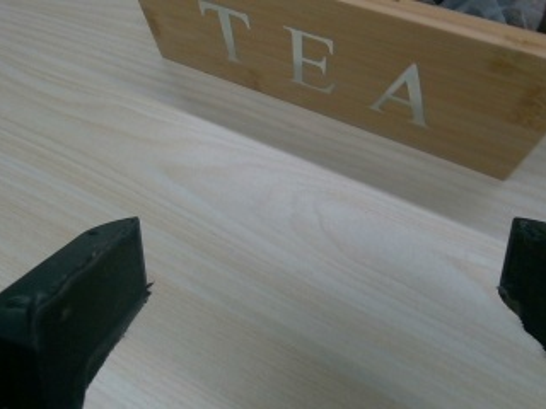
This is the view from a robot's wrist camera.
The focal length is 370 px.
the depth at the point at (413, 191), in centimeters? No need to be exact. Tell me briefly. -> Somewhere near 19cm.
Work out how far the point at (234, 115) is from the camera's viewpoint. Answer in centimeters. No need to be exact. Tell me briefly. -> I'd say 23cm.
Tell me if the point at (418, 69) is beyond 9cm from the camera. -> Yes.
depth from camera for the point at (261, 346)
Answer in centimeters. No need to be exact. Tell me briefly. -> 16cm or so.
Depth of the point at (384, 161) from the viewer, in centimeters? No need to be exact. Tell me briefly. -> Estimated at 20cm.
